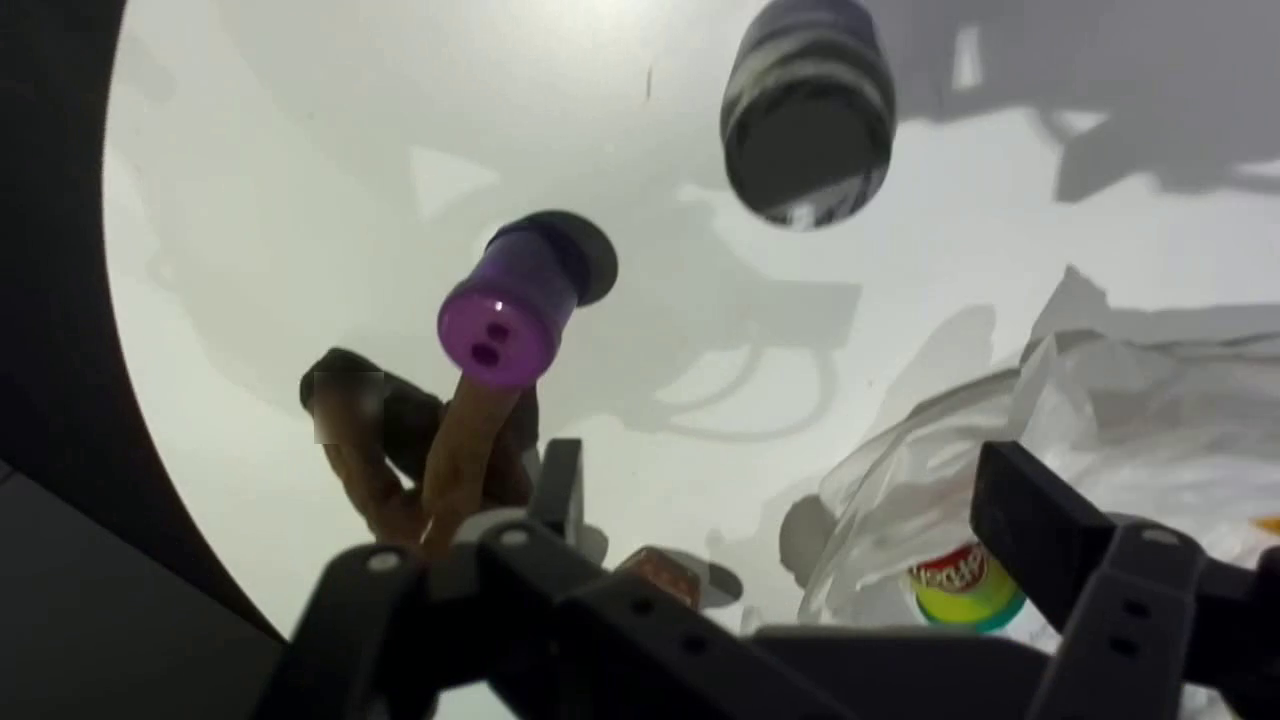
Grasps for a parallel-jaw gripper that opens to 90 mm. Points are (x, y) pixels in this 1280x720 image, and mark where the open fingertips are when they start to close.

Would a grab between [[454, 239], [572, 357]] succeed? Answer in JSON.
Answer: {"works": true}

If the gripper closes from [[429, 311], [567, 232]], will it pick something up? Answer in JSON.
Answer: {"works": true}

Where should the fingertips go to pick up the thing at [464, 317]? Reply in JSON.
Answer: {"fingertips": [[440, 256], [591, 342]]}

